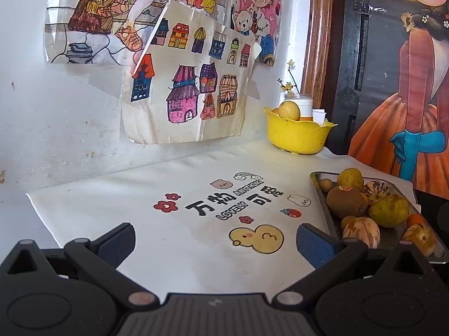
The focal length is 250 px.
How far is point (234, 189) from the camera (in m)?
0.411
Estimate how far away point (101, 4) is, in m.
0.282
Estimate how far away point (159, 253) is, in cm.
23.6
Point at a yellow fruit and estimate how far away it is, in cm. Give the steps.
Location: (288, 110)
Endpoints: (278, 108), (300, 111)
Size in the image = sqrt((300 - 278)^2 + (111 - 108)^2) = 22 px
Real size ≈ 5.7 cm
Depth = focal length * real size / size in the image = 250 * 5.7 / 22 = 64.8 cm
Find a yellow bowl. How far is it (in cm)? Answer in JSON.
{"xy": [303, 136], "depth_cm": 62.5}
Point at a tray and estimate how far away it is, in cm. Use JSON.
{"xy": [390, 236], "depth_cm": 30.0}
